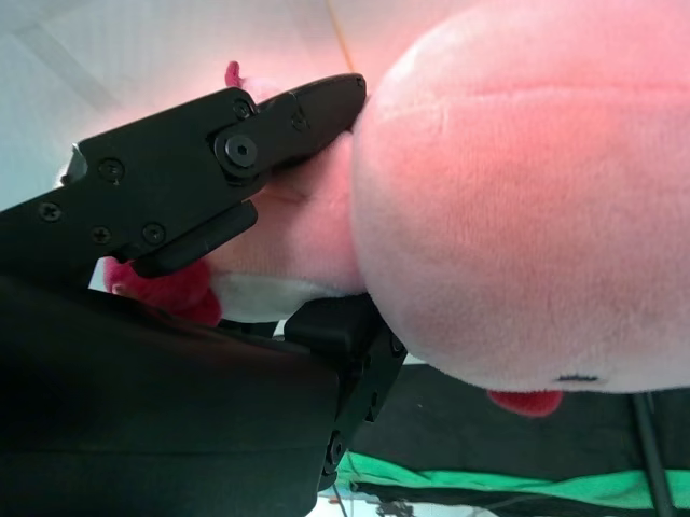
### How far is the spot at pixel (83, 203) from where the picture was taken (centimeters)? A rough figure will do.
about 6 cm

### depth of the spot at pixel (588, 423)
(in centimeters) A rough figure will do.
about 67 cm

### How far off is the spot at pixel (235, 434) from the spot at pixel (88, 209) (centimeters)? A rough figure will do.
about 4 cm

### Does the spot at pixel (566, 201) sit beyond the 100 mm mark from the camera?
nope

